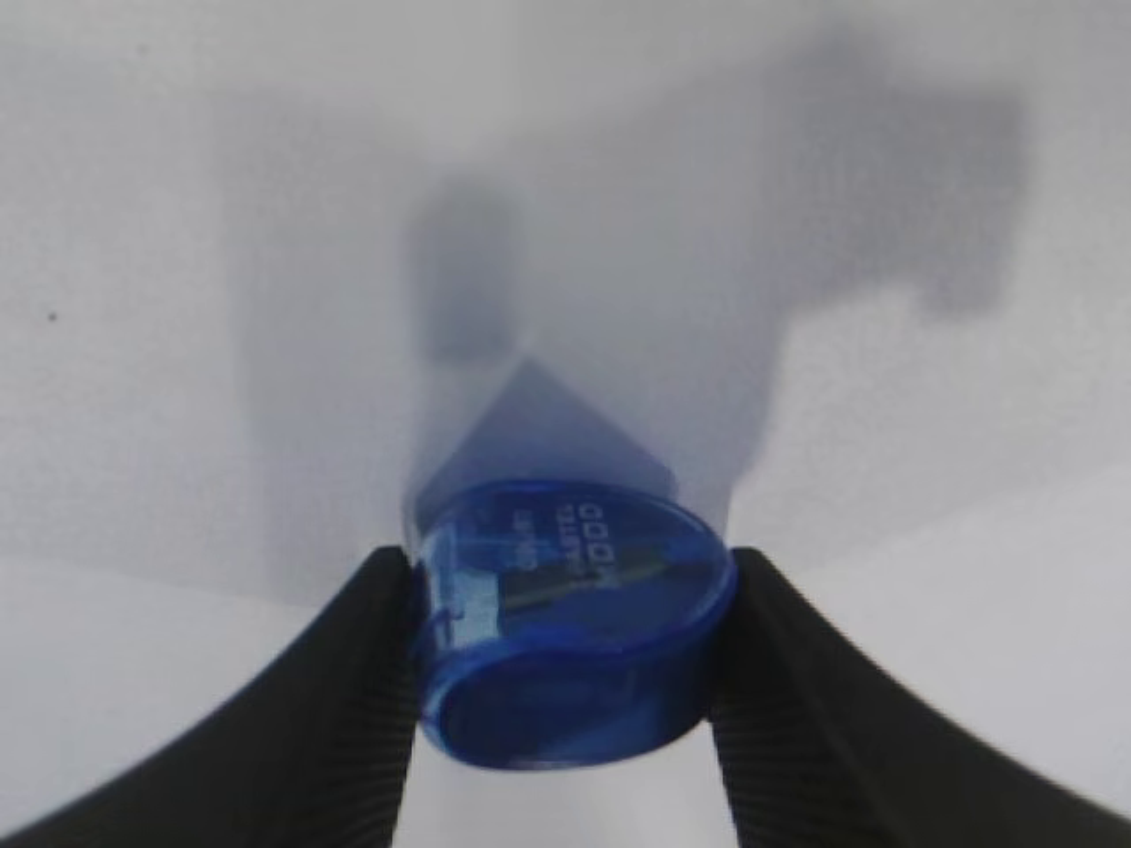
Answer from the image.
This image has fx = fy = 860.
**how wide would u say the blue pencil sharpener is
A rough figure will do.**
3cm.

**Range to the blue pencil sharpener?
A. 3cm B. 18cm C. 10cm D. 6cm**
C

